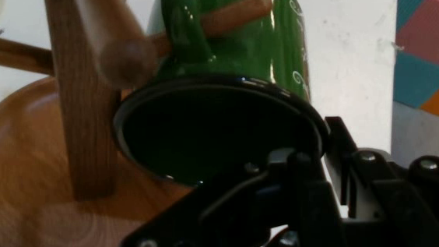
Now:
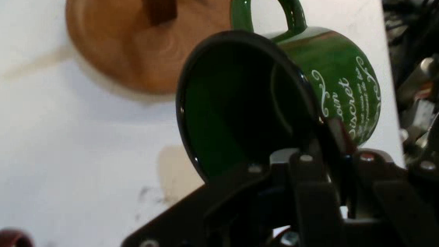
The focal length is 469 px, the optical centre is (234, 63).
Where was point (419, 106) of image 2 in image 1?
out of view
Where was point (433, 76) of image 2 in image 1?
out of view
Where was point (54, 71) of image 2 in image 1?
out of view
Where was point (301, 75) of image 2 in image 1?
moved
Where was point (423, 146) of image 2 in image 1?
out of view
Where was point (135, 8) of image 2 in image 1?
[61, 166]
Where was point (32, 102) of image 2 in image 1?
out of view
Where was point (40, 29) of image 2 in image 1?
out of view
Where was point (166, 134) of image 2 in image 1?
out of view
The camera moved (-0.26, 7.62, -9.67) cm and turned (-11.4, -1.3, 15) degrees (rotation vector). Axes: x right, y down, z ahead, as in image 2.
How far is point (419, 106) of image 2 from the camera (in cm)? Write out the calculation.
Same point in image 1: out of view, so can't triangulate
Estimated depth ≈ 72.9 cm
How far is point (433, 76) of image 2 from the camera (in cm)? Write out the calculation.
Same point in image 1: out of view, so can't triangulate
Estimated depth ≈ 76.3 cm
